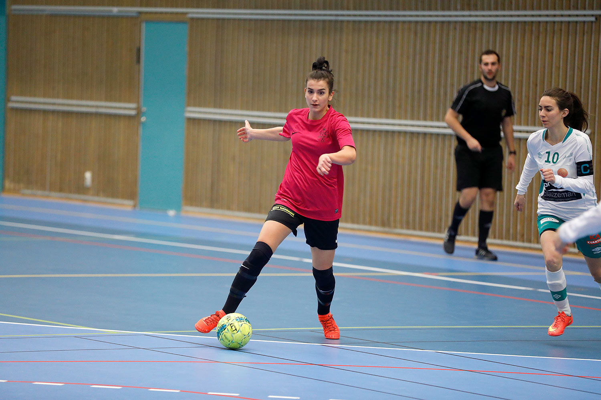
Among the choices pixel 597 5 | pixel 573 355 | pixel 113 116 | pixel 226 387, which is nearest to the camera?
pixel 226 387

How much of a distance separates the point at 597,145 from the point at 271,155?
6.64 meters

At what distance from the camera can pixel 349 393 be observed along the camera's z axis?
321 inches

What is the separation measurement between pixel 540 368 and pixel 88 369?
8.94 feet

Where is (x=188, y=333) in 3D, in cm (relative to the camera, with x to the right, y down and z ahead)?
(-75, 90, 1077)

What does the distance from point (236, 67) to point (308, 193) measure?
51.7ft

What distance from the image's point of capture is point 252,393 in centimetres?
799

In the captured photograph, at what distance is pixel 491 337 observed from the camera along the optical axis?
1141 centimetres

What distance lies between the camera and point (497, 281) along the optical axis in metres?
16.7

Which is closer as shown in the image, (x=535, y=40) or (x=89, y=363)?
(x=89, y=363)

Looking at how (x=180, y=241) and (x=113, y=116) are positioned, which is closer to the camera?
(x=180, y=241)

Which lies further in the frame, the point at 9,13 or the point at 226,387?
the point at 9,13

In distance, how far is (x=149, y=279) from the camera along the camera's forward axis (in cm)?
1512

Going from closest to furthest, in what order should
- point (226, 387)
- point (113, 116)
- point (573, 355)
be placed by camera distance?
point (226, 387), point (573, 355), point (113, 116)

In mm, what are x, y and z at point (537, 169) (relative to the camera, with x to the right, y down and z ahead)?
(1730, -221, 11758)

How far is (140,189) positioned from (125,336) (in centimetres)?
1767

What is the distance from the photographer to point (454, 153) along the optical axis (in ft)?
63.0

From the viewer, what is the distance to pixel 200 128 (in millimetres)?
26906

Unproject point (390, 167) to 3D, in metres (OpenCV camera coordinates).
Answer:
(1.32, -0.48, 23.72)

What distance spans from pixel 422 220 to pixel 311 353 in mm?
13405

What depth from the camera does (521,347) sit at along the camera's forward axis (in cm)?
1080

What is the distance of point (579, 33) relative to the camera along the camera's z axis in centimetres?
2066

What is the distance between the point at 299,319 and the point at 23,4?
63.1ft
